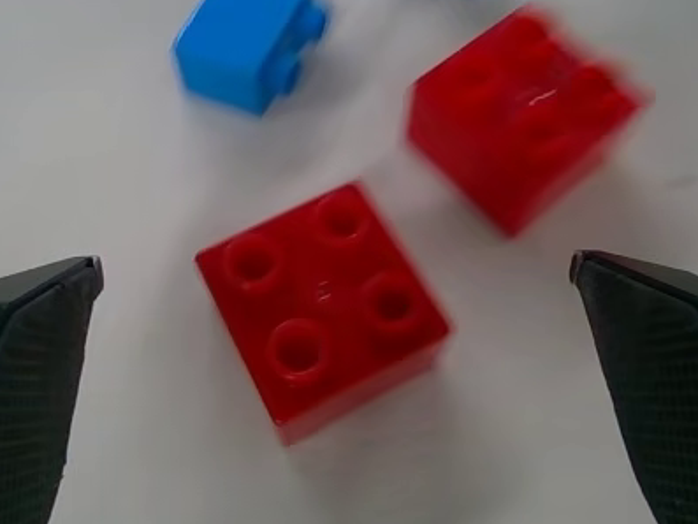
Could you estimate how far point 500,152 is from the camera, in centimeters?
12.6

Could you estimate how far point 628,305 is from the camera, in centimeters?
9.1

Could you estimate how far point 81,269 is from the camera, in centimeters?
9.5

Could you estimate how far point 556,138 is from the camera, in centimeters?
12.6

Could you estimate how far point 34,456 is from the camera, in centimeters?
7.6

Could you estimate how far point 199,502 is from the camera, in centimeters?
12.1

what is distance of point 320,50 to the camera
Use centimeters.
16.7

